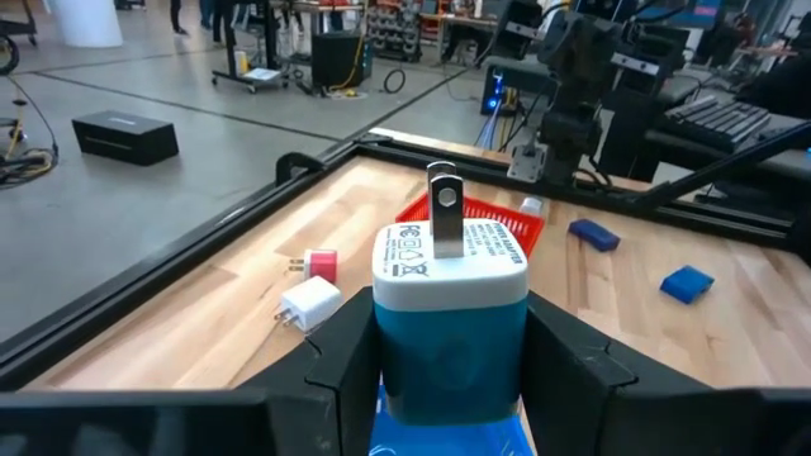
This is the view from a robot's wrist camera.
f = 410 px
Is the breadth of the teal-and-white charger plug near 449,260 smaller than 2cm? no
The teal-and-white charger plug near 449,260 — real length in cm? 6.0cm
